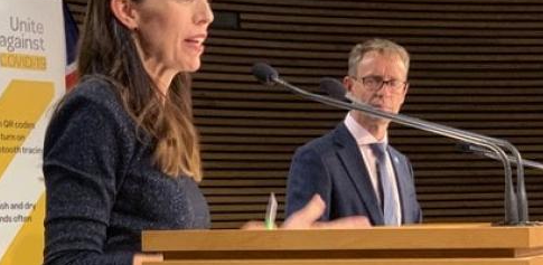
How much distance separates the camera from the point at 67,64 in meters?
5.61

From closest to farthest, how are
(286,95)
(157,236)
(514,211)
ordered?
(157,236)
(514,211)
(286,95)

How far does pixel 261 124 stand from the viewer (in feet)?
25.4

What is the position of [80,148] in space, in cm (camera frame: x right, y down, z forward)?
(-26, 2, 181)

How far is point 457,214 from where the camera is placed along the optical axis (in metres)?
8.26

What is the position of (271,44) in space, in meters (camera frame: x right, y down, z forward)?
(0.00, -0.51, 7.78)

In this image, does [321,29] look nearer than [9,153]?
No

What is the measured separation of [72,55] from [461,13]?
3.22m

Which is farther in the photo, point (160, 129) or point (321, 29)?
point (321, 29)

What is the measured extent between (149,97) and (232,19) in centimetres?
565

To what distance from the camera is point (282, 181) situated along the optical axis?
784 centimetres

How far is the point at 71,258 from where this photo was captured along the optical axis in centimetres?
176

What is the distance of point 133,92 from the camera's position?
1.92m

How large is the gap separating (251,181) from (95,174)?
5.87 meters

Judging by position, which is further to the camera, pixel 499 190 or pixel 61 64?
pixel 499 190

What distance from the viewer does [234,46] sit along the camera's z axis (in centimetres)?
762

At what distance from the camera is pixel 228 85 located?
7594mm

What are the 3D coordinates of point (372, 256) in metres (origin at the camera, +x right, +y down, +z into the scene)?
(0.12, 0.15, 1.68)

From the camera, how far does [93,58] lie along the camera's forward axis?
1981 mm

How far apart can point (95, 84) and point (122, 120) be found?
0.23 ft

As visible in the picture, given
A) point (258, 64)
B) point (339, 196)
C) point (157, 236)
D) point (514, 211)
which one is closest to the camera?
point (157, 236)

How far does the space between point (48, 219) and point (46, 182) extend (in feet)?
0.25

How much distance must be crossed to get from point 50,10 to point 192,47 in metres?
3.53
